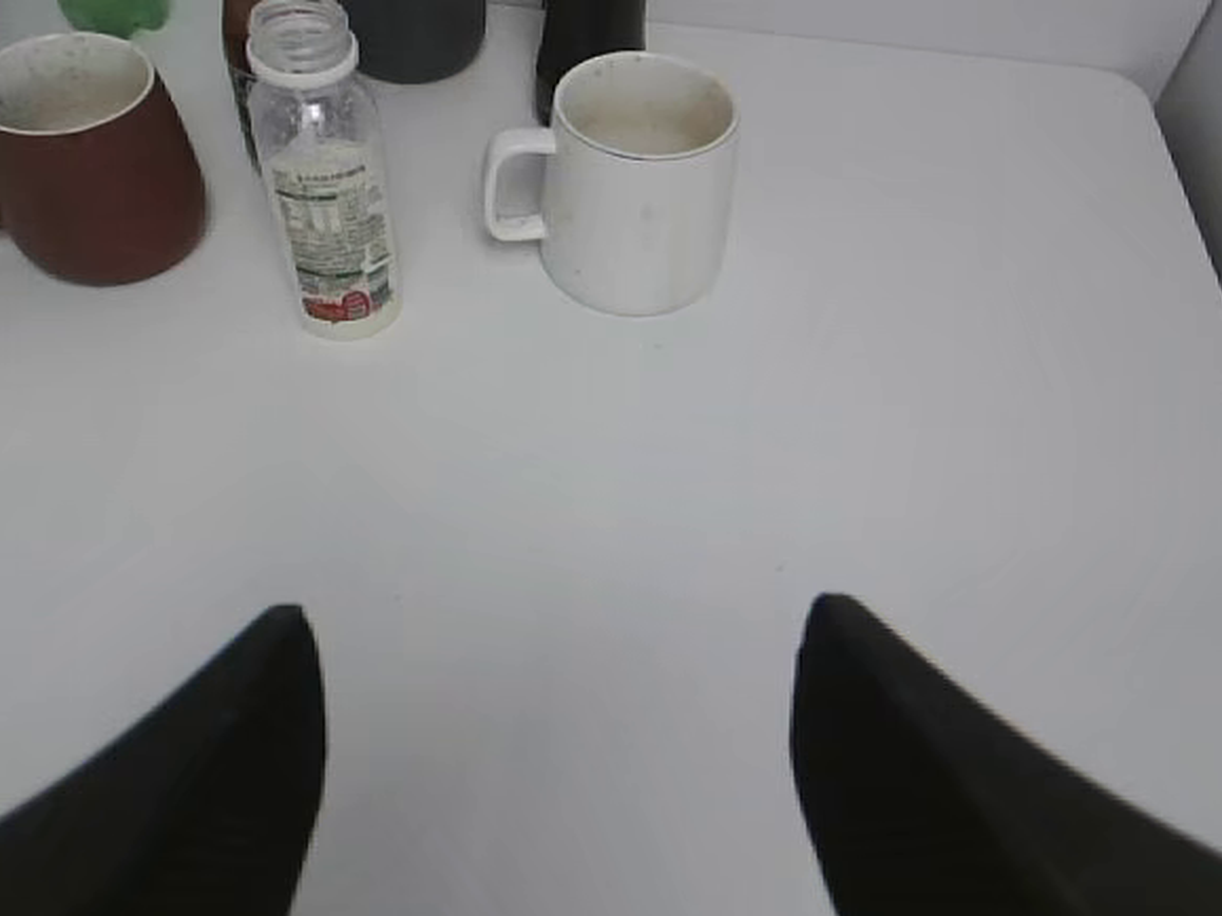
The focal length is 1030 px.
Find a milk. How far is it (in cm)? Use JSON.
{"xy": [323, 172], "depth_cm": 39.1}
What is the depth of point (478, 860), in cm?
33.3
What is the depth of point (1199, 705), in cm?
37.1
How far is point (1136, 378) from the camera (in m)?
0.46
